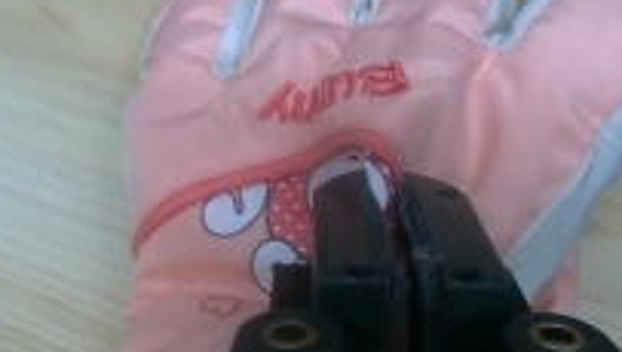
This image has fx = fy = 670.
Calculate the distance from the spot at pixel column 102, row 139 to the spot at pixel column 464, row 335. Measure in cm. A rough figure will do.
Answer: 11
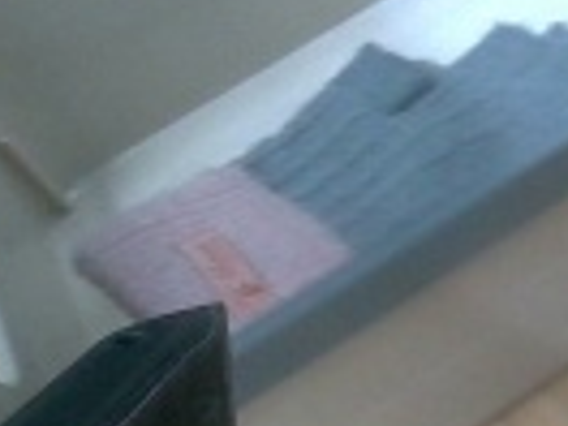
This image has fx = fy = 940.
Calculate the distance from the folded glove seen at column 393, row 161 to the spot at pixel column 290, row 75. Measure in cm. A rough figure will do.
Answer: 8
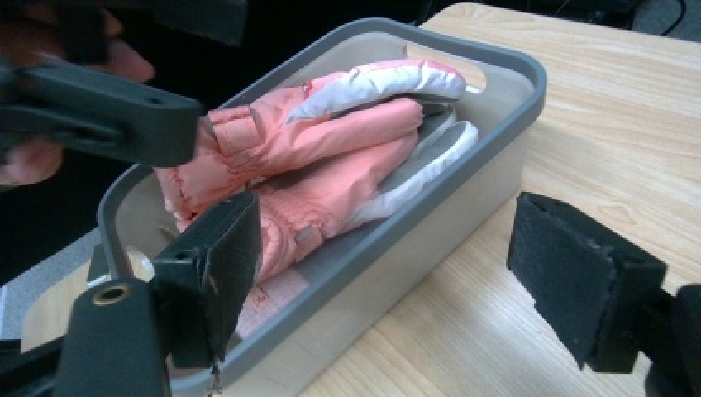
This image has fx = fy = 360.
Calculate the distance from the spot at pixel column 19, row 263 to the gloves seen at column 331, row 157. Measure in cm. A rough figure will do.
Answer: 141
